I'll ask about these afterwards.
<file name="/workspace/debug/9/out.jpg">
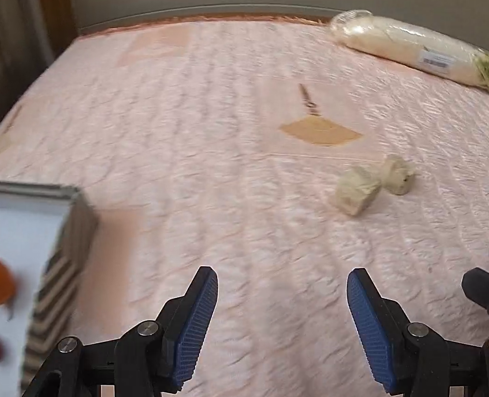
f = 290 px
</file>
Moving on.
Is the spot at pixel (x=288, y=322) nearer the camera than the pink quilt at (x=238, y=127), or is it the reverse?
The spot at pixel (x=288, y=322), I think.
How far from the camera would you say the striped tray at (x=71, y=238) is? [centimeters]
I'd estimate 15.3 cm.
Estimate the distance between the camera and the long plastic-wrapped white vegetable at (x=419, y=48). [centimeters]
It's roughly 31.1 cm from the lens.
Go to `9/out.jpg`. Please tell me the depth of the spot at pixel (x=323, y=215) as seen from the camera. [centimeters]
The camera is 19.2 cm from the spot at pixel (x=323, y=215).
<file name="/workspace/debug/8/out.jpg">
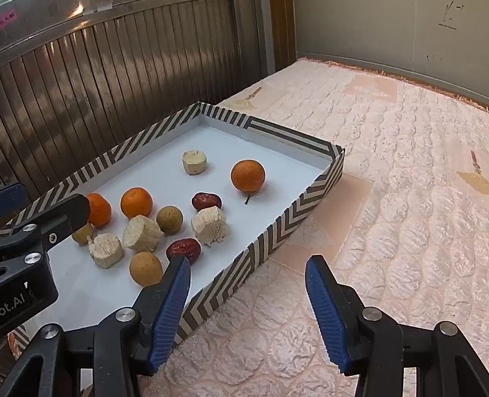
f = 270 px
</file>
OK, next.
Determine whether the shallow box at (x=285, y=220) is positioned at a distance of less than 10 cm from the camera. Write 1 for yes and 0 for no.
0
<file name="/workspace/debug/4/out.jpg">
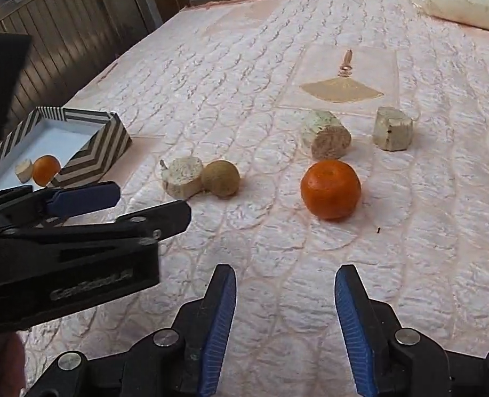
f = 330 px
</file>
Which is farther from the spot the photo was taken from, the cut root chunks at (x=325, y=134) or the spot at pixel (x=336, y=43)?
Looks like the spot at pixel (x=336, y=43).
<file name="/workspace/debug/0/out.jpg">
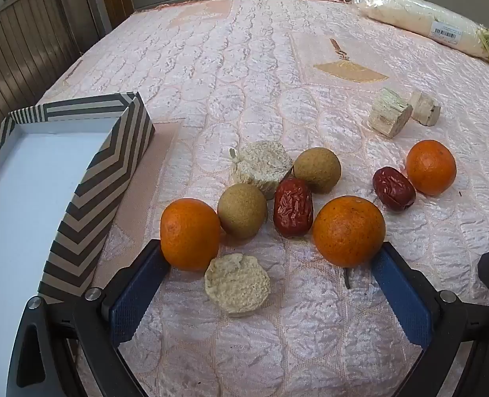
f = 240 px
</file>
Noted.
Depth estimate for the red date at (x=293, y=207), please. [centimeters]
Maybe 10.9 cm.
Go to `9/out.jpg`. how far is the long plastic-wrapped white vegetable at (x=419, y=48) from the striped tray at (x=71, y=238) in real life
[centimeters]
Somewhere around 45.6 cm.
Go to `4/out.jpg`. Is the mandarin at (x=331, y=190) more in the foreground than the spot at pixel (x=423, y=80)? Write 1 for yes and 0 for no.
1
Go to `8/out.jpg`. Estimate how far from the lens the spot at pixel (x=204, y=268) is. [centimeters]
The depth is 20.9 cm.
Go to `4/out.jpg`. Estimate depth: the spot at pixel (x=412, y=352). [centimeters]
Roughly 6.8 cm from the viewpoint.
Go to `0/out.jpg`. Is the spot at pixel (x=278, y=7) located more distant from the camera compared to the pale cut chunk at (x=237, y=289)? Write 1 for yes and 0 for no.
1
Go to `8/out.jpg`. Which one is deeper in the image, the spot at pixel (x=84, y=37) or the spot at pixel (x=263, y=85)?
My answer is the spot at pixel (x=263, y=85).
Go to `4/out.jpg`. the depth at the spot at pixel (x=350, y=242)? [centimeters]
That's 17.2 cm.
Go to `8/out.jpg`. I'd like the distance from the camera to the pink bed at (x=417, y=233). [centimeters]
21.0 cm.
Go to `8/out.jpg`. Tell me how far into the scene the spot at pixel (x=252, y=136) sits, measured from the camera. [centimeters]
Approximately 32.9 cm.
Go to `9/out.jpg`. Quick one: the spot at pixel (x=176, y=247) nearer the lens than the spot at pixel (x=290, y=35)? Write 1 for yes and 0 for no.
1
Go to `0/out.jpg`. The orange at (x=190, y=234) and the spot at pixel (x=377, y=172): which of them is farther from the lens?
The more distant is the spot at pixel (x=377, y=172).
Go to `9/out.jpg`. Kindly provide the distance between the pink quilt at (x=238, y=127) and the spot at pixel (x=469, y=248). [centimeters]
It's about 22.2 cm.
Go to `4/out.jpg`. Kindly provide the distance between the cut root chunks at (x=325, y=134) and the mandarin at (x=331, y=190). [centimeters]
Close to 4.8 cm.
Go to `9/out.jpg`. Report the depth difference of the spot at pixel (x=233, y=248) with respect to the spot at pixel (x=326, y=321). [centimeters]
Close to 3.1 cm.
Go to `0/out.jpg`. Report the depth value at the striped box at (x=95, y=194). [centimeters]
Its depth is about 11.2 cm.
